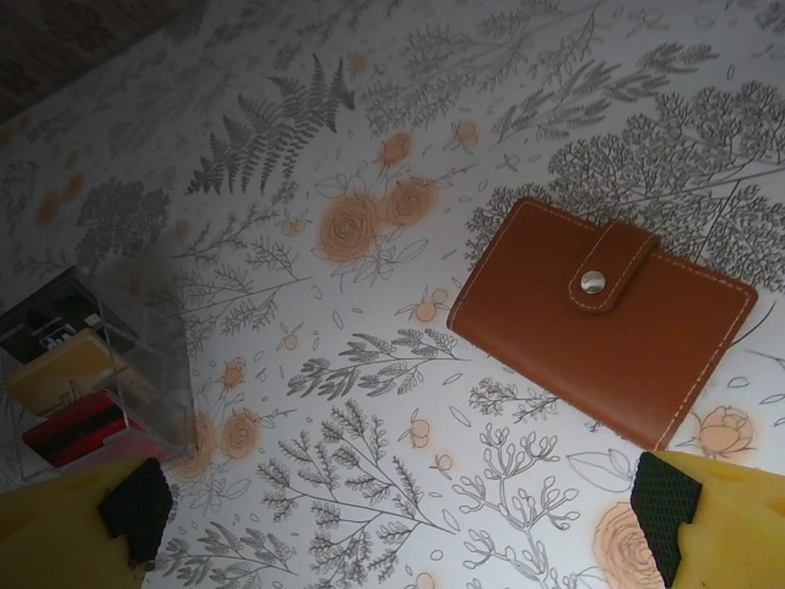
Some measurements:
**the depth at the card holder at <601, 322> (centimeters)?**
19.7 cm.

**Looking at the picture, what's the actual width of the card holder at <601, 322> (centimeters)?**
10.4 cm.

